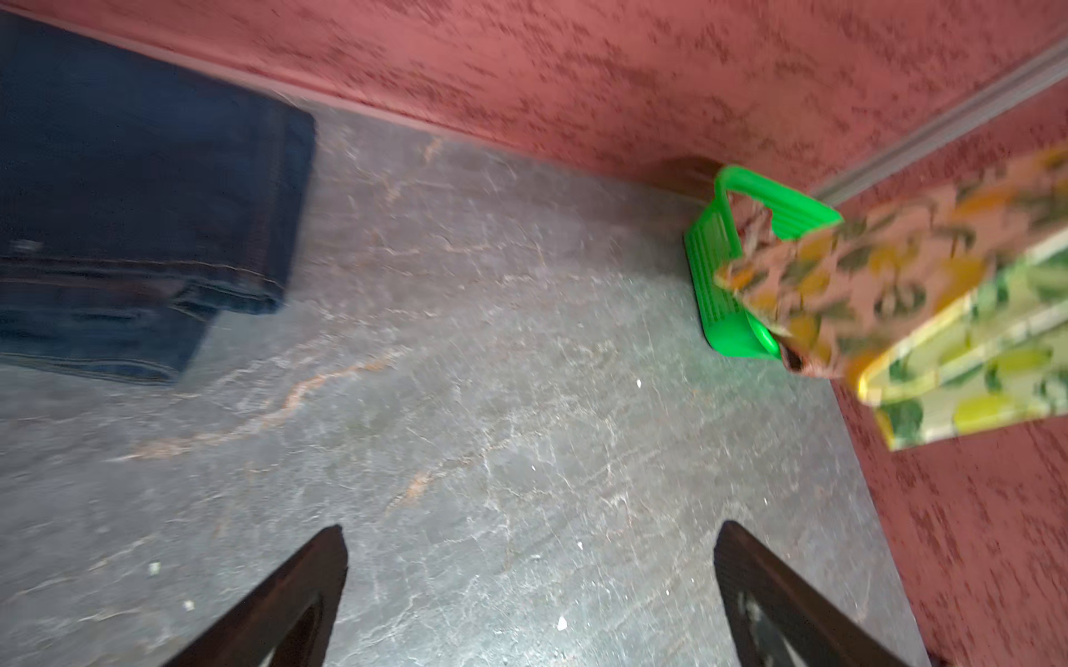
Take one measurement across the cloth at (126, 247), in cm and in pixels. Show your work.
True size ≈ 21.9 cm
Edges: (104, 376), (160, 62)
Size in the image = √((160 − 104)² + (376 − 62)²) = 319 px
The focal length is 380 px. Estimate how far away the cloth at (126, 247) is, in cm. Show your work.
Depth = focal length × true size / size in the image = 380 × 21.9 / 319 = 26.1 cm
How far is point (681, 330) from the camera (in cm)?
51.6
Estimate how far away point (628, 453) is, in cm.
41.2
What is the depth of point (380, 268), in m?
0.348
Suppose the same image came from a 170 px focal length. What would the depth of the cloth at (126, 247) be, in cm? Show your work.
Depth = focal length × true size / size in the image = 170 × 21.9 / 319 = 11.7 cm
